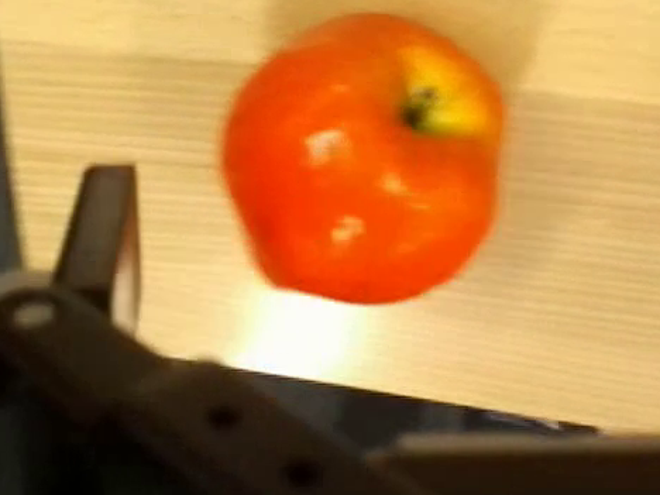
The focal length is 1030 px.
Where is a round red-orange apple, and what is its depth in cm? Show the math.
Location: (364, 162)
Edges: (349, 302), (372, 12)
Span in the image = √((372 - 349)² + (302 - 12)²) = 291 px
True span ≈ 7.6 cm
Depth = focal length × true span / span in the image = 1030 × 7.6 / 291 = 26.9 cm
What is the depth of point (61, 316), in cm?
11.2
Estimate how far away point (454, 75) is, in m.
0.27
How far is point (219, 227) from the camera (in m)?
0.36
